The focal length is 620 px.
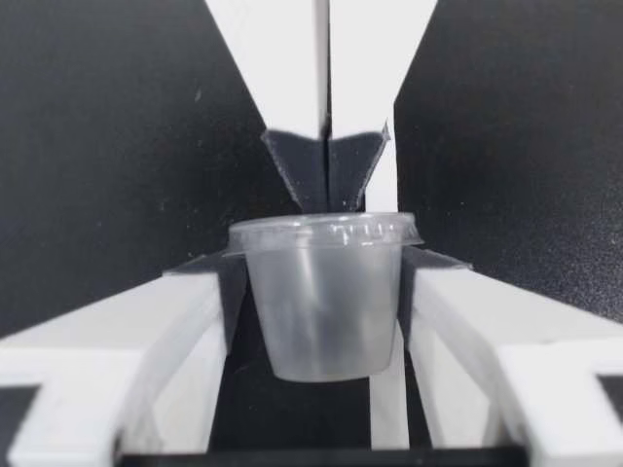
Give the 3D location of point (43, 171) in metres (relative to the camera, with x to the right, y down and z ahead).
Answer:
(-0.080, -0.016, 0.172)

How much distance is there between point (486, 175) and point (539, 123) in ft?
0.074

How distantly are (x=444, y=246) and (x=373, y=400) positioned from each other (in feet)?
0.140

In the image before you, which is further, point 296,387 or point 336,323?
point 296,387

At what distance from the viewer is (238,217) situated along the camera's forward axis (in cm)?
16.4

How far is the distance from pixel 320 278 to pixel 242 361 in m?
0.055

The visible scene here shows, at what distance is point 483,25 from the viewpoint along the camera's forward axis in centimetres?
18.3

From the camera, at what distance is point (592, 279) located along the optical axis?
0.155 meters

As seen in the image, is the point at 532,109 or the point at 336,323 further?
the point at 532,109

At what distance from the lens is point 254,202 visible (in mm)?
166

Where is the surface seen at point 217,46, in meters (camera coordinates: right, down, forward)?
(-0.034, -0.055, 0.185)

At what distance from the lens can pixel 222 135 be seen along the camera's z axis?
174 mm

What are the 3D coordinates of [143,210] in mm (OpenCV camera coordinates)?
(-50, -5, 167)

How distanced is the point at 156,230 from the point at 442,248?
2.96 inches

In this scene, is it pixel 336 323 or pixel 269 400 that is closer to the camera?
pixel 336 323

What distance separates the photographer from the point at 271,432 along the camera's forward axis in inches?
5.72

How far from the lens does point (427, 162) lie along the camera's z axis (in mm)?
168

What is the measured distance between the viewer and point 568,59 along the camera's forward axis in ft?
0.583

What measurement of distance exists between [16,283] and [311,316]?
96 millimetres

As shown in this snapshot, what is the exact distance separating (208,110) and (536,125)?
9.2 cm

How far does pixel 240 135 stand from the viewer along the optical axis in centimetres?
17.4
